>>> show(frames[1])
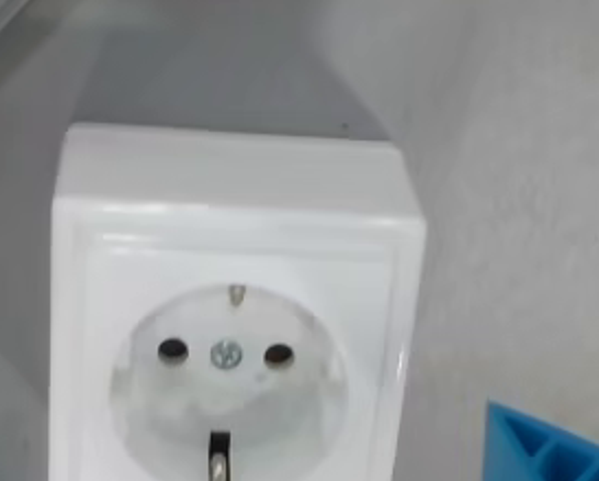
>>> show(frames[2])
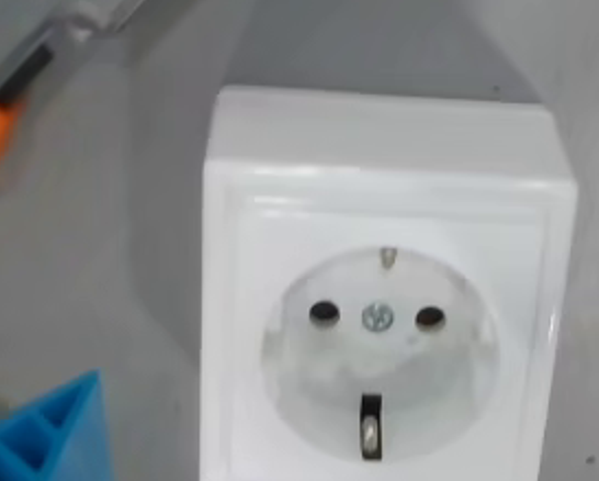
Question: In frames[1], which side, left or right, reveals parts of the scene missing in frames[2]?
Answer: right

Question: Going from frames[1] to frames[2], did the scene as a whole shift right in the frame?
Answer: yes

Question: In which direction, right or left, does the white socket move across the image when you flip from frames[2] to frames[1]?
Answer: left

